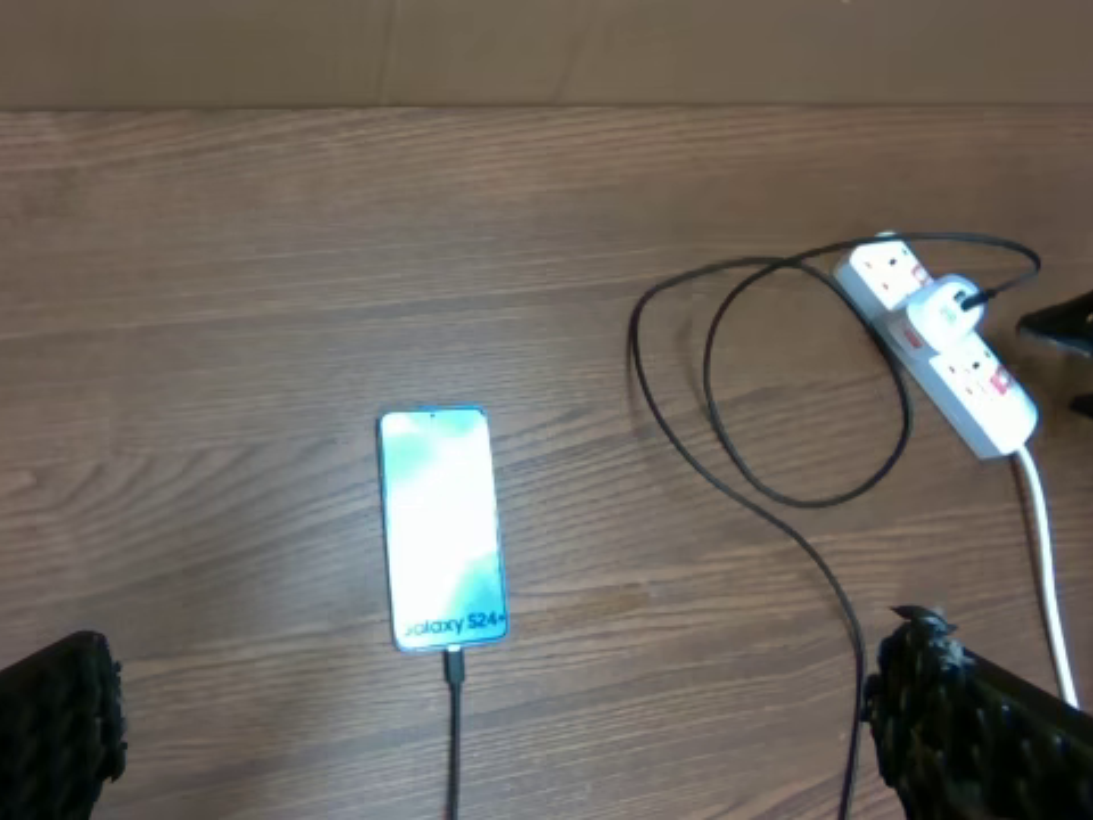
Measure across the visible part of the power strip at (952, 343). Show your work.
Physical size ~ 20.2 cm
Edge pixels: (872, 244), (1028, 437)
Apparent size = sqrt((1028 - 872)**2 + (437 - 244)**2) = 248 px
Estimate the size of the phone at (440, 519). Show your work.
Physical size ~ 15.9 cm
Edge pixels: (431, 408), (452, 646)
Apparent size = sqrt((452 - 431)**2 + (646 - 408)**2) = 239 px
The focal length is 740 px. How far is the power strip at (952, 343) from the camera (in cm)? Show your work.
Depth = focal length * physical size / apparent size = 740 * 20.2 / 248 = 60.3 cm
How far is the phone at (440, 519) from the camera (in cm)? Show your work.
Depth = focal length * physical size / apparent size = 740 * 15.9 / 239 = 49.2 cm
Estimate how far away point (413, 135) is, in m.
0.573
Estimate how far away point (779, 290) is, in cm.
61.2
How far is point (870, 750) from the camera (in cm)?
53.1
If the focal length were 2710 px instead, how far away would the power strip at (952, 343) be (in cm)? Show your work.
Depth = focal length * physical size / apparent size = 2710 * 20.2 / 248 = 220.7 cm
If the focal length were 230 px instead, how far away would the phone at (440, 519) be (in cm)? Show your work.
Depth = focal length * physical size / apparent size = 230 * 15.9 / 239 = 15.3 cm
